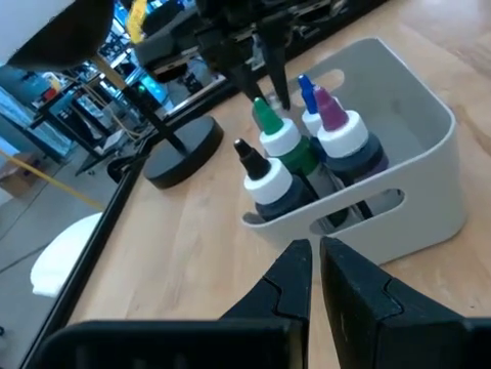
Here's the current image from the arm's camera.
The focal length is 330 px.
**Question:** Which side of the small bottle at (356, 160) needs a block so the small white cap at (268, 189) can't slide sideways into it, right or left, from the camera's view?
**Answer:** left

**Question:** Suppose a toy car drives from the small bottle at (356, 160) straight to the photo's right side. Does it have to cross the middle of the photo?
**Answer:** no

